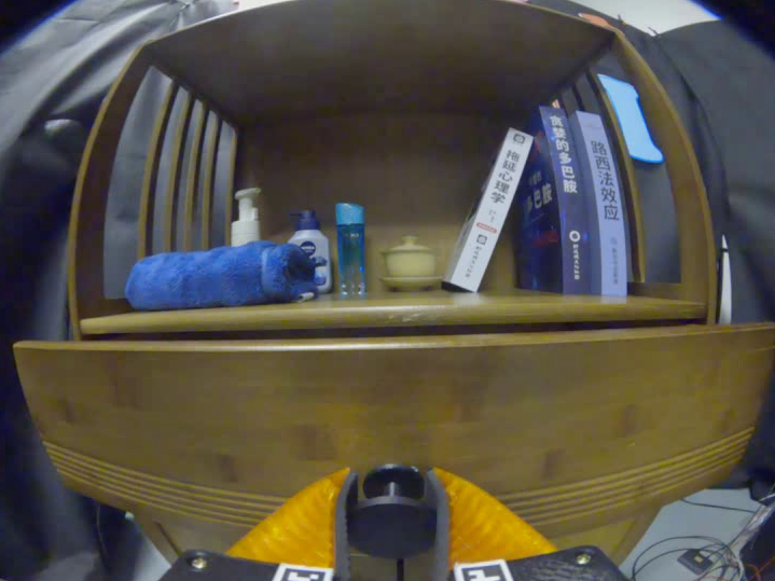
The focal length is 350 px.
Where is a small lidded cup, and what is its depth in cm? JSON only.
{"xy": [410, 260], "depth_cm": 45.0}
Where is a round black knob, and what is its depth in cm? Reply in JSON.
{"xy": [392, 524], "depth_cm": 11.5}
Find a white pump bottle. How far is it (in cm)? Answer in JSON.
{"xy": [247, 217], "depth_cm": 46.7}
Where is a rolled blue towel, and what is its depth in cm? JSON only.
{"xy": [217, 275], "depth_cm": 26.9}
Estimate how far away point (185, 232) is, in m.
0.385
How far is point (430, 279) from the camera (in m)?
0.458
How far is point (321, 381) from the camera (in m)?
0.152
